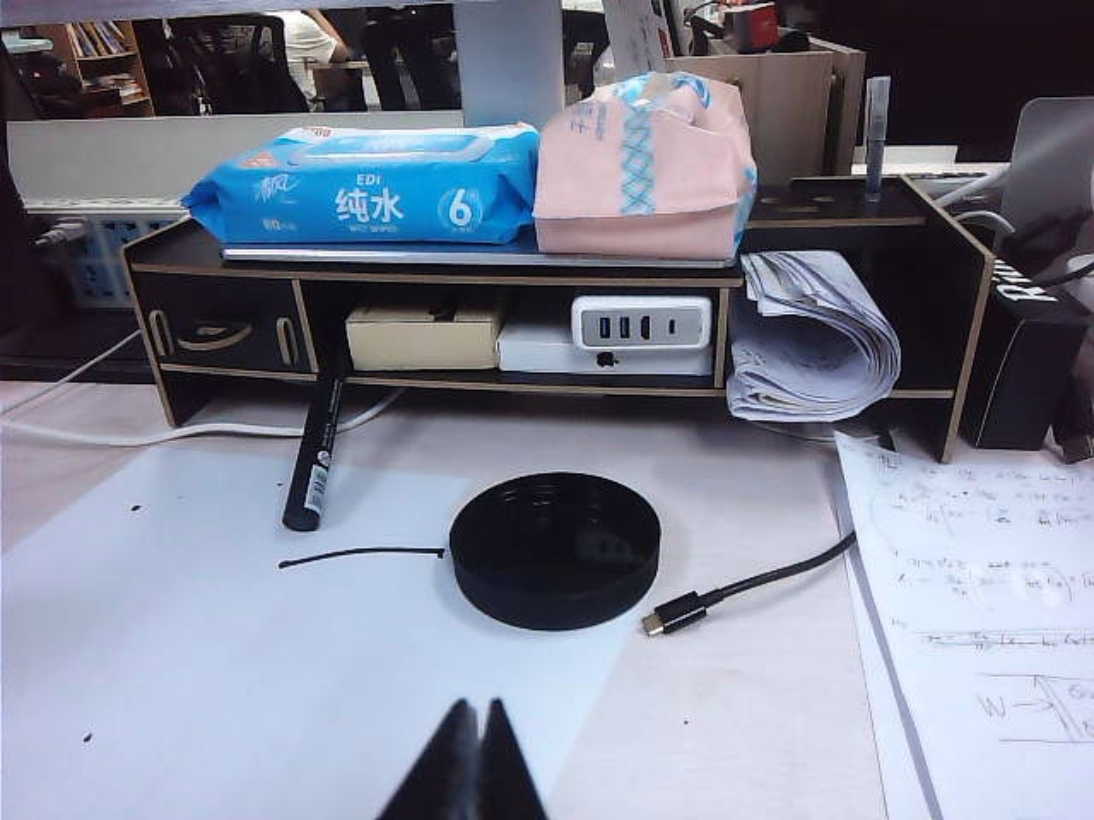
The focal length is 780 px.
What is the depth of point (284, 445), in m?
0.488
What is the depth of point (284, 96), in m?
3.379
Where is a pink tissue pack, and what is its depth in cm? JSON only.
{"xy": [646, 169], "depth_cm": 40.2}
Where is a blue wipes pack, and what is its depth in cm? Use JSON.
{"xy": [317, 183], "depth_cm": 43.4}
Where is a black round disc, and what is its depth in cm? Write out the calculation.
Position in the image: (556, 550)
Opposite edges: (452, 551), (658, 551)
Apparent span = 658 - 452 = 206 px
True span ≈ 9.5 cm
Distance = focal length · true span / apparent span = 780 · 9.5 / 206 = 36.0 cm
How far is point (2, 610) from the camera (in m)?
0.358
